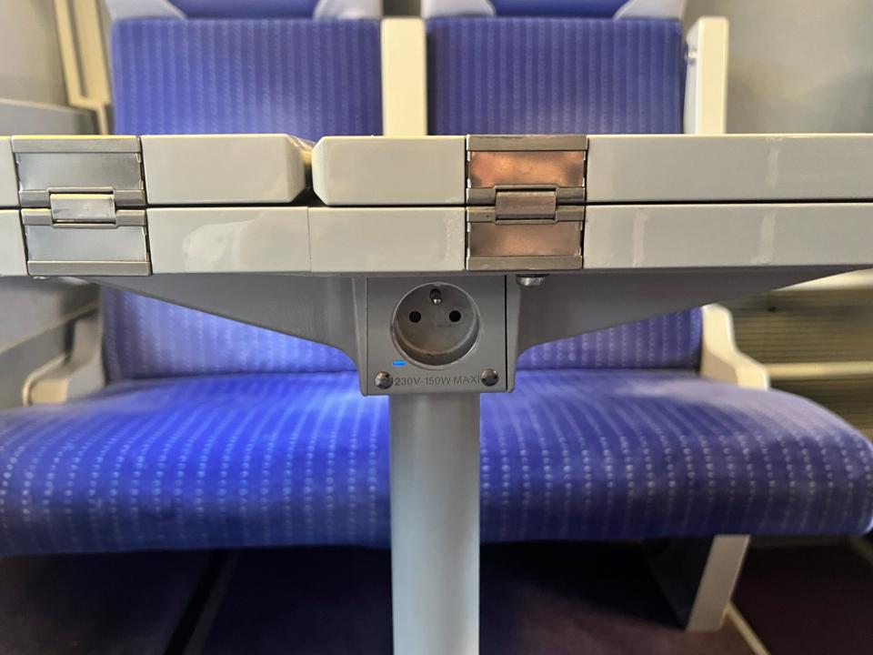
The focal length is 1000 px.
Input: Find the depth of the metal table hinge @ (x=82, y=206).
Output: 386 mm
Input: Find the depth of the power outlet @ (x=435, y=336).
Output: 445 mm
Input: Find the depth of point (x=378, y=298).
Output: 431 mm
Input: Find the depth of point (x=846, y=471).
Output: 581 mm
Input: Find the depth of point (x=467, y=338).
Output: 441 mm
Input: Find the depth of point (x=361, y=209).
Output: 388 mm
